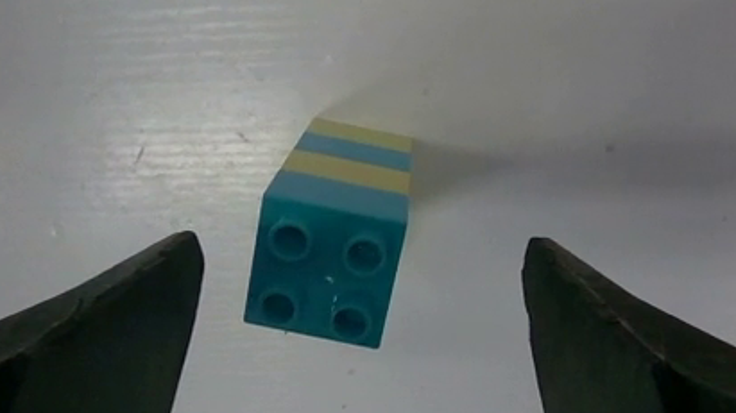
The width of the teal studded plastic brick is 3.1 cm.
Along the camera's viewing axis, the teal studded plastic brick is 15.2 cm out.
